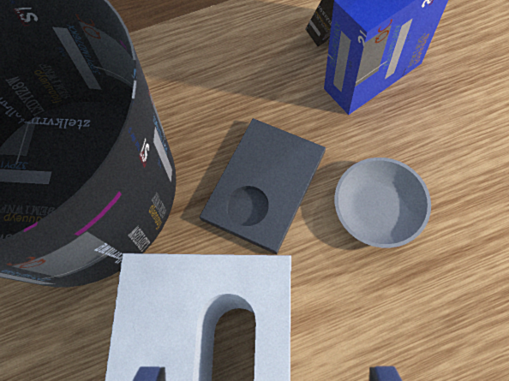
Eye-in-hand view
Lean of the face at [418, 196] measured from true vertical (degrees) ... 41
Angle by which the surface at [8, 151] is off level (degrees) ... 0
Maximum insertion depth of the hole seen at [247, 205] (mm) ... 8
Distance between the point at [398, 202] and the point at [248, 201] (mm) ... 128
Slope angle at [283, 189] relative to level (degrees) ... 0
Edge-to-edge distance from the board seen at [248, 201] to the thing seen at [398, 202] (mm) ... 24
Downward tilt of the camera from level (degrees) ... 69
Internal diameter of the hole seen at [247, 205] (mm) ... 36
